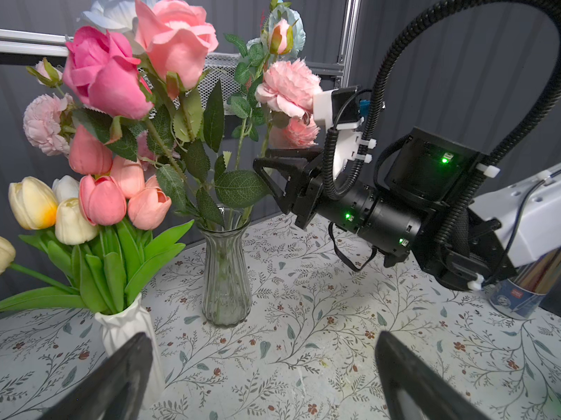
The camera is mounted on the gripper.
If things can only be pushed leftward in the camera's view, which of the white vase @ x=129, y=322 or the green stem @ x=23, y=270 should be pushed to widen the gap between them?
the green stem
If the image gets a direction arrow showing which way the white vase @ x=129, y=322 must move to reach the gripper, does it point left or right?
right
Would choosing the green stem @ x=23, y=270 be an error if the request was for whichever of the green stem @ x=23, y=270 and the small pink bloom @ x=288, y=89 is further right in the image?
yes
